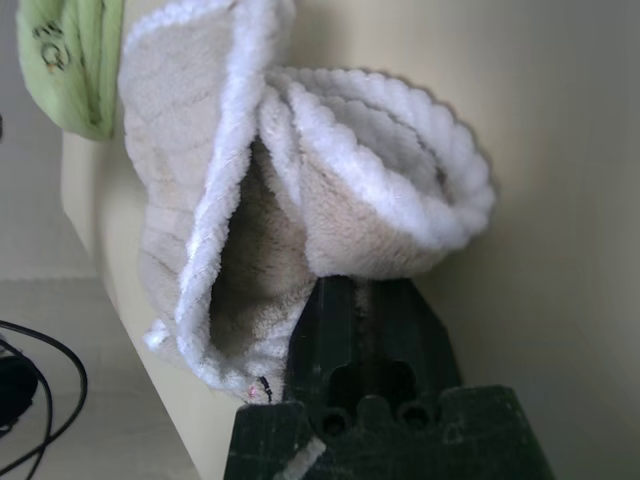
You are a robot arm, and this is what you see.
* **farther object (the surface at x=201, y=84 | the surface at x=572, y=203):** the surface at x=201, y=84
* **the surface at x=291, y=219 range from camera:** 11.1 centimeters
* **the surface at x=421, y=181 camera range:** 8.9 centimeters
* **greater camera distance (the surface at x=249, y=257, the surface at x=606, y=152):** the surface at x=249, y=257
